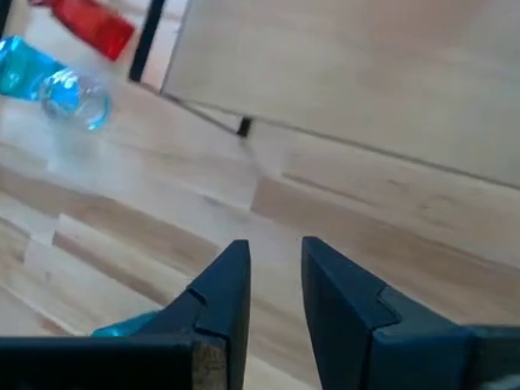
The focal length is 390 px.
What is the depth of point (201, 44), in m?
0.263
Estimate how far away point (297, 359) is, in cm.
36.5
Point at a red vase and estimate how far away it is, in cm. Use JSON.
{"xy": [91, 19], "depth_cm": 43.8}
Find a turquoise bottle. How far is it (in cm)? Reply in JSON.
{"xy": [17, 67], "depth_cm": 44.5}
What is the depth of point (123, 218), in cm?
46.1
